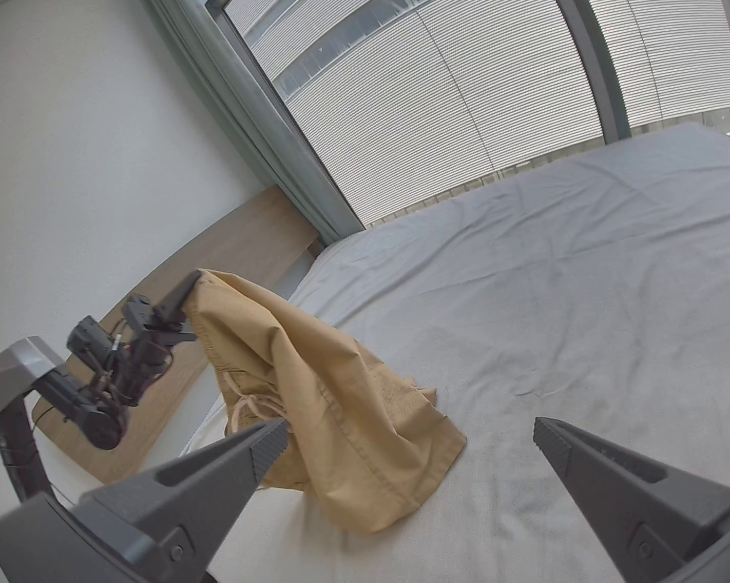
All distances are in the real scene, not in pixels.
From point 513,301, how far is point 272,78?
5.257ft

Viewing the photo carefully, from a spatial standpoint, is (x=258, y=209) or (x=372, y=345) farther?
(x=258, y=209)

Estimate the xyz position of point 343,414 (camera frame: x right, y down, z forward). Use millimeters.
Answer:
(-30, 153, 320)

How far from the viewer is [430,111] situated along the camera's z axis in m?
1.041

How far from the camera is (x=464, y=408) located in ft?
1.207

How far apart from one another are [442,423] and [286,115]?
1562 mm

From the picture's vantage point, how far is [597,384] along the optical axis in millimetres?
256

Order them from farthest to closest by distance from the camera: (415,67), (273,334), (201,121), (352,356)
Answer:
(201,121), (415,67), (352,356), (273,334)

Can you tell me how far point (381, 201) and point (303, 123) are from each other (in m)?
0.613

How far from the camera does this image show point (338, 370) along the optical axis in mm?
329

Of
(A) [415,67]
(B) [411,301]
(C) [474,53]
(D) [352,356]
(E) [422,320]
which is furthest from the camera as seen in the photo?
(A) [415,67]

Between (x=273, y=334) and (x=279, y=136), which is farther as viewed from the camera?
(x=279, y=136)

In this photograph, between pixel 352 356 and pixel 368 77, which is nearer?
pixel 352 356

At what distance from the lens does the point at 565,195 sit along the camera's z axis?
2.012 feet

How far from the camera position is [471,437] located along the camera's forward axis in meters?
0.328

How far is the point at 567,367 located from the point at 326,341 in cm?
33.6

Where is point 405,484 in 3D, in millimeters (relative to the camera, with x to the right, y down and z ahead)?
(45, 254, 301)

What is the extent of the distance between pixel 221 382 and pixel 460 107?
4.223 ft

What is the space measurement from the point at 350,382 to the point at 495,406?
213mm

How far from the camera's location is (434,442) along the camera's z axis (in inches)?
12.92

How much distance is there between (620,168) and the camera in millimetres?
538

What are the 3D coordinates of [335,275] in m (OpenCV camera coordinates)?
(-0.126, -0.070, 1.142)

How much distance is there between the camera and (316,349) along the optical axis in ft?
1.083
